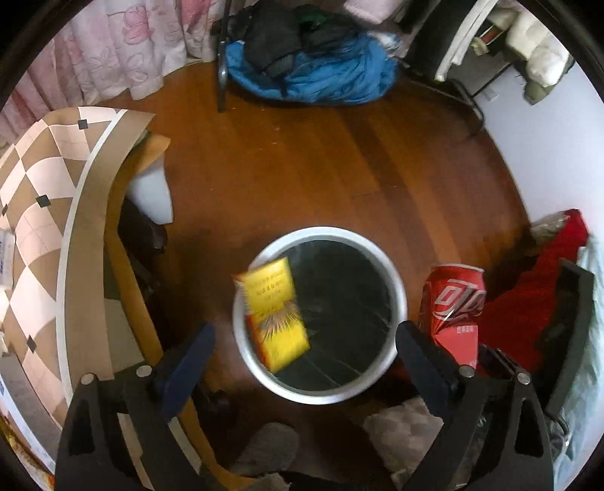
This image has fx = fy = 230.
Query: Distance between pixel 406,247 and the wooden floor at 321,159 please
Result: 375 mm
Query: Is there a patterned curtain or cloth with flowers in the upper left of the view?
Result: Yes, there is a pink floral cloth hanging in the upper left.
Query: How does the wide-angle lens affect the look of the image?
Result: The view looks curved and distorted, with dark rounded corners.
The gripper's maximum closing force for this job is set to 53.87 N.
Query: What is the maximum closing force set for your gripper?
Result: 53.87 N
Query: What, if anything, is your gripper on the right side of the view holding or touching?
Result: It appears to be holding a crushed red can with white markings.
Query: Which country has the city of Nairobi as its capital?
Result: Kenya
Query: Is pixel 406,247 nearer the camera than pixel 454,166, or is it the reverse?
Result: pixel 406,247
